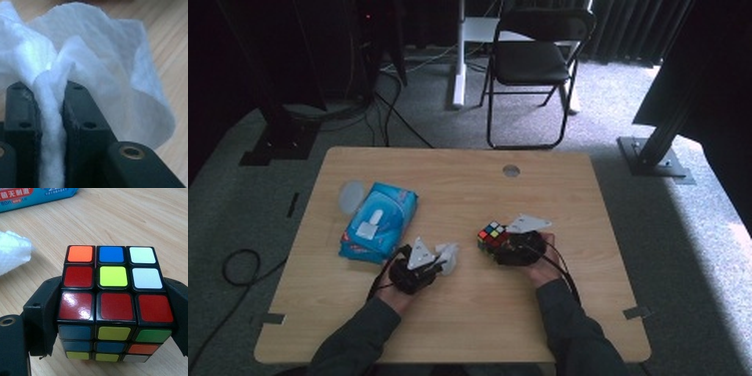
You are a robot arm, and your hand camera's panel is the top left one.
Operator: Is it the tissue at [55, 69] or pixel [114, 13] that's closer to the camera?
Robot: That's the tissue at [55, 69].
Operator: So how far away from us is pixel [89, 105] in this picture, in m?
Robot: Looks like 0.086 metres.
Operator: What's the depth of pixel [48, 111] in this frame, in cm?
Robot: It's about 8.4 centimetres away.
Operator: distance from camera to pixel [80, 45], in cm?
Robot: Close to 9.8 centimetres.
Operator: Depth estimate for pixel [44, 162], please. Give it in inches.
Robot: Somewhere near 3.2 inches.
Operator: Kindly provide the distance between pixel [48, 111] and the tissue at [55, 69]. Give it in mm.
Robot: Straight line: 15 millimetres.
